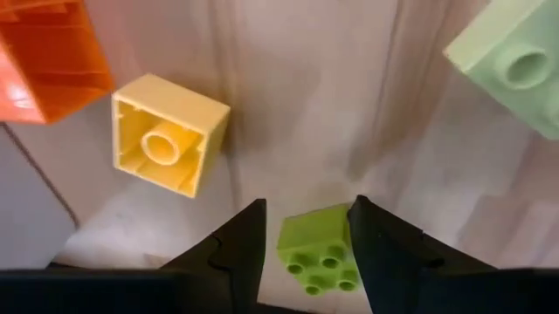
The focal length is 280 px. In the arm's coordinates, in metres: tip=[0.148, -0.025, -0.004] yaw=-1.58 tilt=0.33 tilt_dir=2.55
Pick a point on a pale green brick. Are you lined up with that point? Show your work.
Pale green brick: at (515, 64)
Spot straight below the gripper: (312, 183)
Error right in the image ≈ 0.043 m
Error up in the image ≈ 0.059 m
Image right, in the arm's axes = (cos(yaw), sin(yaw)) = (cos(-1.58), sin(-1.58)) = (-0.009, -1.000)
Image up, in the arm's axes = (-sin(yaw), cos(yaw)) = (1.000, -0.009)
Move = error right × image right + error up × image up = 0.043 × (-0.009, -1.000) + 0.059 × (1.000, -0.009) = (0.059, -0.044) m
New position = tip + move = (0.148, -0.025) + (0.059, -0.044) = (0.207, -0.069) m
Distance to move = √(0.059² + (-0.044)²) = 0.074 m
Lined up (within 0.02 m)? 0.074 ≥ 0.02, so no
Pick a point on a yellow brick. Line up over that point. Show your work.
Yellow brick: at (168, 135)
Spot straight below the gripper: (312, 183)
Error right in the image ≈ -0.046 m
Error up in the image ≈ 0.033 m
Image right, in the arm's axes = (cos(yaw), sin(yaw)) = (cos(-1.58), sin(-1.58)) = (-0.009, -1.000)
Image up, in the arm's axes = (-sin(yaw), cos(yaw)) = (1.000, -0.009)
Move = error right × image right + error up × image up = -0.046 × (-0.009, -1.000) + 0.033 × (1.000, -0.009) = (0.033, 0.046) m
New position = tip + move = (0.148, -0.025) + (0.033, 0.046) = (0.181, 0.021) m
Distance to move = √(0.033² + 0.046²) = 0.057 m
Lined up to begin with (within 0.02 m)? 0.057 ≥ 0.02, so no
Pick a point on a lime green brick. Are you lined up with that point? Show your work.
Lime green brick: at (319, 253)
Spot straight below the gripper: (312, 183)
Error right in the image ≈ 0.006 m
Error up in the image ≈ -0.019 m
Image right, in the arm's axes = (cos(yaw), sin(yaw)) = (cos(-1.58), sin(-1.58)) = (-0.009, -1.000)
Image up, in the arm's axes = (-sin(yaw), cos(yaw)) = (1.000, -0.009)
Move = error right × image right + error up × image up = 0.006 × (-0.009, -1.000) + (-0.019) × (1.000, -0.009) = (-0.019, -0.006) m
New position = tip + move = (0.148, -0.025) + (-0.019, -0.006) = (0.129, -0.031) m
Distance to move = √((-0.019)² + (-0.006)²) = 0.01992 m
Lined up (within 0.02 m)? 0.01992 < 0.02, so yes
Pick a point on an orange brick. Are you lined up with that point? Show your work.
Orange brick: at (48, 57)
Spot straight below the gripper: (312, 183)
Error right in the image ≈ -0.082 m
Error up in the image ≈ 0.055 m
Image right, in the arm's axes = (cos(yaw), sin(yaw)) = (cos(-1.58), sin(-1.58)) = (-0.009, -1.000)
Image up, in the arm's axes = (-sin(yaw), cos(yaw)) = (1.000, -0.009)
Move = error right × image right + error up × image up = -0.082 × (-0.009, -1.000) + 0.055 × (1.000, -0.009) = (0.056, 0.082) m
New position = tip + move = (0.148, -0.025) + (0.056, 0.082) = (0.204, 0.057) m
Distance to move = √(0.056² + 0.082²) = 0.099 m
Lined up (within 0.02 m)? 0.099 ≥ 0.02, so no
